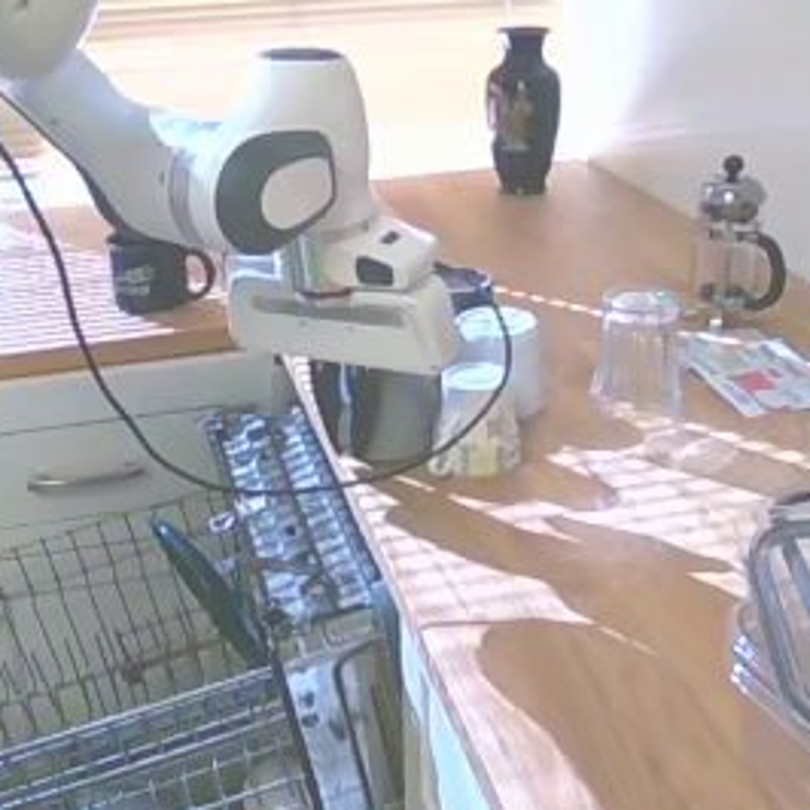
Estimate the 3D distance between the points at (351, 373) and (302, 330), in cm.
5.4
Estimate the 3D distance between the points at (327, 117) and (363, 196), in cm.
7.6
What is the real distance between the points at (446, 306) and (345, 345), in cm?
9.1
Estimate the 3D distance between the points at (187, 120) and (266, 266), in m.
0.162
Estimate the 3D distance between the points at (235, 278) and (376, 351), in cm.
13.7
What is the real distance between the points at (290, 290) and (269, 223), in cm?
15.1
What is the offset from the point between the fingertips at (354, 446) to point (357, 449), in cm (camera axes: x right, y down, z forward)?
0.2, 0.2, -1.5
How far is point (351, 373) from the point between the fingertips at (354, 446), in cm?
8.2
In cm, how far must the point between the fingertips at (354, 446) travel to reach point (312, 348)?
10.6
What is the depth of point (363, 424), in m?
1.013
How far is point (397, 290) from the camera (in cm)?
90.7
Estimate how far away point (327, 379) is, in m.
1.003
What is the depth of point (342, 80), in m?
0.867
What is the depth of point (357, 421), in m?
1.008
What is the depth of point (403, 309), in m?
0.918
